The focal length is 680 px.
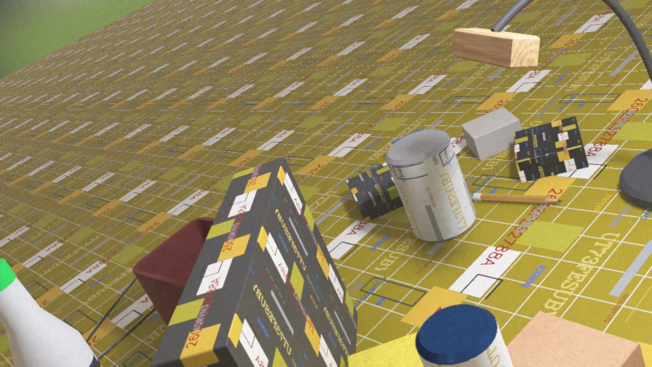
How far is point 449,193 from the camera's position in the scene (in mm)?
732

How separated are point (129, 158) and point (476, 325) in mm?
1295

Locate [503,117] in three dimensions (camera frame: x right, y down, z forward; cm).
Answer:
(23.6, -8.8, 89.8)

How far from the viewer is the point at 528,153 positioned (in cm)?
79.8

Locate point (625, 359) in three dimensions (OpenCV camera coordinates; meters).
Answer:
(0.204, 0.120, 0.459)

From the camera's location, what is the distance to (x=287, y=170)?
0.625 meters

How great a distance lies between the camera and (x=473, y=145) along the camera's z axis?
0.898m

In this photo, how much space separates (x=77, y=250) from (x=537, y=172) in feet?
2.630

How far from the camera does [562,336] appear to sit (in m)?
0.499

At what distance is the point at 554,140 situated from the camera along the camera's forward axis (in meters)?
0.800

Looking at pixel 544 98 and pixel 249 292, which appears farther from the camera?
pixel 544 98

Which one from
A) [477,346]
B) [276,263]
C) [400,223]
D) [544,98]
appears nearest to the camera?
[477,346]

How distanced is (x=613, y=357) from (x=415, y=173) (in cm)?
30.5

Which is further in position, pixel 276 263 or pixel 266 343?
pixel 276 263

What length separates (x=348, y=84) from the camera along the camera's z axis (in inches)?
55.43

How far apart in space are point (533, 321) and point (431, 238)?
242 millimetres

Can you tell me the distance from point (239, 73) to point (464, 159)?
3.633 ft

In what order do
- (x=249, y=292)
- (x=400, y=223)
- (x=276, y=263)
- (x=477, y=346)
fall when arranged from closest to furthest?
1. (x=477, y=346)
2. (x=249, y=292)
3. (x=276, y=263)
4. (x=400, y=223)

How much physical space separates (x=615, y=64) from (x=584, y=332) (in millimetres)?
615

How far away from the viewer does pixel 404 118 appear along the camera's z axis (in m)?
1.127

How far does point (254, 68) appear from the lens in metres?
1.877

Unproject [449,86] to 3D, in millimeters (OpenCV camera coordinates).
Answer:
(214, -169, 1174)

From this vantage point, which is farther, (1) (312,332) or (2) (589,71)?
(2) (589,71)
